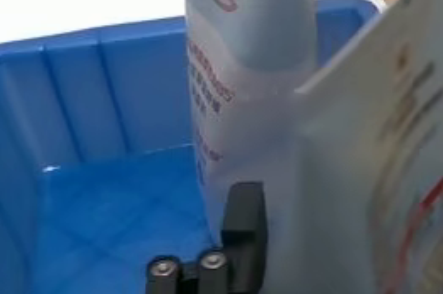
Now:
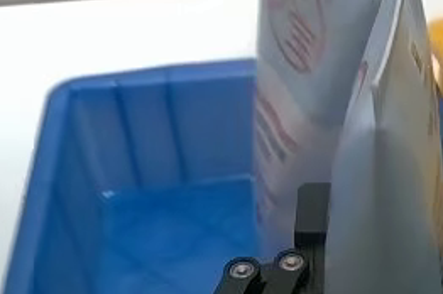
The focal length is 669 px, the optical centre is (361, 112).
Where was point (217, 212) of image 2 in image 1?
[164, 181]
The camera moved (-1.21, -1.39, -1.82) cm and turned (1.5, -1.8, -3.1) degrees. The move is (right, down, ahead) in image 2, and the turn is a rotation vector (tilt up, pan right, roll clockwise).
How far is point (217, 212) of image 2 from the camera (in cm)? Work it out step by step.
In image 1: (164, 181)
Lens distortion: small
Corrected for the turn = (164, 181) rotated by (-1.5, 1.8, 3.1) degrees = (182, 188)
Parallax in x = 182 - 217 = -35 px
Pixels from centre = 182 - 361 = -179 px
Depth = (focal length * move right - pixels from centre * move ahead) / parallax = (669 * (-1.21) - (-179) * (-1.82)) / (-35) = (-809.49 - 325.78) / (-35) = -1135.27 / (-35) = 32.4 cm
